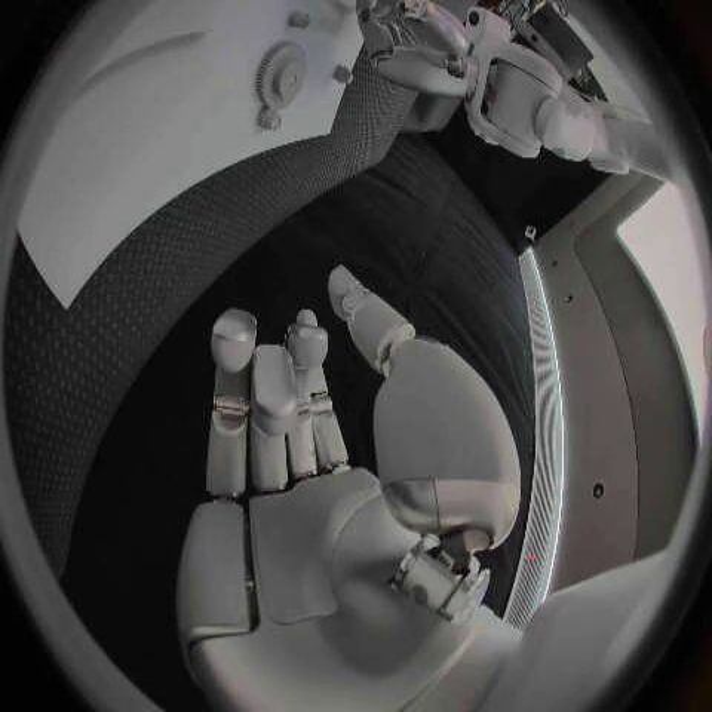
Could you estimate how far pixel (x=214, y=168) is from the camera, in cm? 14.1 cm, roughly.
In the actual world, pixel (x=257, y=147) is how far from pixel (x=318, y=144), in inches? I get 5.8 in.
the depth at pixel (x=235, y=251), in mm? Depth: 273 mm.
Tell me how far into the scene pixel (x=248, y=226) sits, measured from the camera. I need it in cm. I'd estimate 26.5 cm.
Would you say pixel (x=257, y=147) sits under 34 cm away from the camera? yes
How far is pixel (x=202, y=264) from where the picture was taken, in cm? Its depth is about 21.7 cm.
